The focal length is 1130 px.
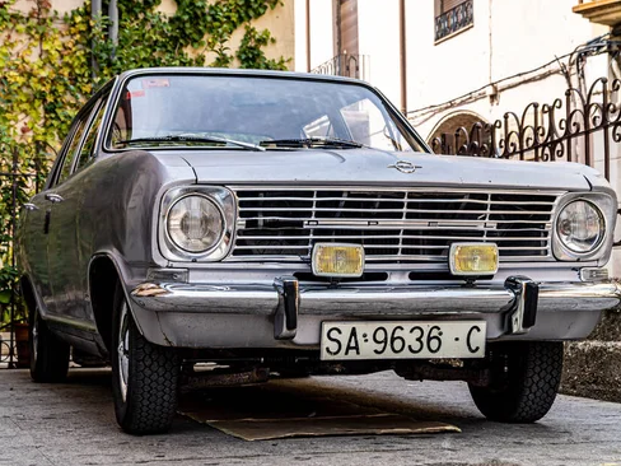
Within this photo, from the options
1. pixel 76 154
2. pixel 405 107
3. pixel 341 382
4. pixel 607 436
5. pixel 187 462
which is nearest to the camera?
pixel 187 462

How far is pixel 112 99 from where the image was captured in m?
5.54

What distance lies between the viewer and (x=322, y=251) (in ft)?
13.6

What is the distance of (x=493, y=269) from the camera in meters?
4.40

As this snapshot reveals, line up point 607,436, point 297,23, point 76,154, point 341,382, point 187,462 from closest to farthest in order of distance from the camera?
point 187,462, point 607,436, point 76,154, point 341,382, point 297,23

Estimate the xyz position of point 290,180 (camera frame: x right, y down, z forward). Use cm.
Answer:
(-7, -19, 417)

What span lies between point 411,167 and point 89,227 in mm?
1457

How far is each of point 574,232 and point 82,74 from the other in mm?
8123

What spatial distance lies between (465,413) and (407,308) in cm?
153

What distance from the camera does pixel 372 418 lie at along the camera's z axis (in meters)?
5.11

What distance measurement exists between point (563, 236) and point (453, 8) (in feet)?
54.0

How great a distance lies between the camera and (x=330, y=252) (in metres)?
4.17

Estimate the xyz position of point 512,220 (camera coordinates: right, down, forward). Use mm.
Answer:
(805, -48, 4516)

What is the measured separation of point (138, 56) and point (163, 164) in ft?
26.8

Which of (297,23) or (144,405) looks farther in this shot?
(297,23)

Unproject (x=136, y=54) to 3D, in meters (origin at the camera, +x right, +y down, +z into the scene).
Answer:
(-1.85, -1.91, 12.05)

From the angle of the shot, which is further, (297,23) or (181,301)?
(297,23)

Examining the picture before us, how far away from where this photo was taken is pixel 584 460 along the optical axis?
3993mm

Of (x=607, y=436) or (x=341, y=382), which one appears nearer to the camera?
(x=607, y=436)

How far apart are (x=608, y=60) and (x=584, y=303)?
13.2 metres

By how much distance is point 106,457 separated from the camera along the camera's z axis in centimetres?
401

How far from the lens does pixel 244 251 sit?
4.16 m

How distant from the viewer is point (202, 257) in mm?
4102
